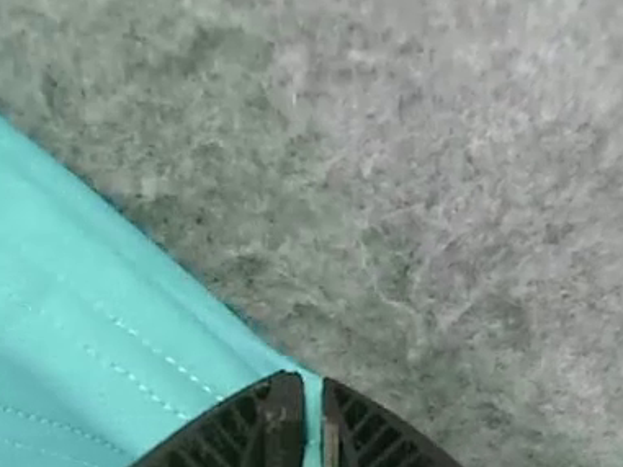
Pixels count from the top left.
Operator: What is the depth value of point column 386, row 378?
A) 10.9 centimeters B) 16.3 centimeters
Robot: B
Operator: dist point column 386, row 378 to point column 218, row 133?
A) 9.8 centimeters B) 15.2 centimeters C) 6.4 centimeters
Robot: C
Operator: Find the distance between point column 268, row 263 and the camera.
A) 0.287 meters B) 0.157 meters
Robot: B
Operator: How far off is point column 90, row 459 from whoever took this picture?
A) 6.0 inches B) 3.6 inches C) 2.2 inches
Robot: A
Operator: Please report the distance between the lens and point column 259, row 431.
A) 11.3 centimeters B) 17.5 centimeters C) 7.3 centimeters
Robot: A
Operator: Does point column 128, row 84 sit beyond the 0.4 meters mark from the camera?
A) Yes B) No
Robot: B
